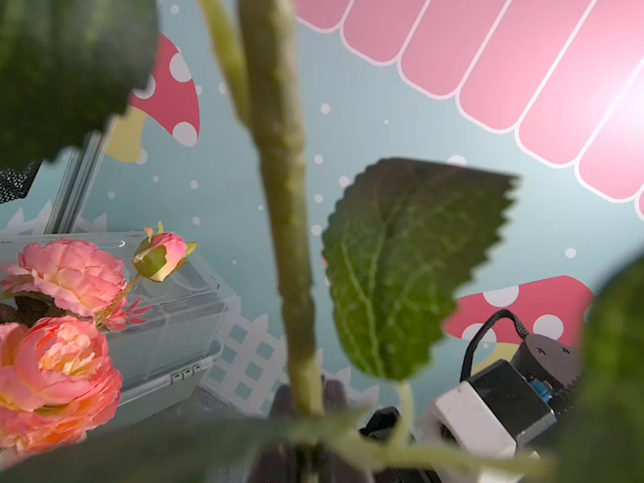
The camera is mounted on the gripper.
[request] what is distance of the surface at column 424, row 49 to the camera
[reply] Roughly 60.2cm from the viewpoint.
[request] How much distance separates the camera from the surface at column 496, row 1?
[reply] Somewhere near 57.0cm.
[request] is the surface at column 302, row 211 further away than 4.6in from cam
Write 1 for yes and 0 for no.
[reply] 0
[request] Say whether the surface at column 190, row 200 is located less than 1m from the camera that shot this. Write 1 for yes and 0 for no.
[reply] 1
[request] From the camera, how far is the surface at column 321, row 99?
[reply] Maybe 64.7cm.
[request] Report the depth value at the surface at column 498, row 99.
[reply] Depth: 61.0cm.
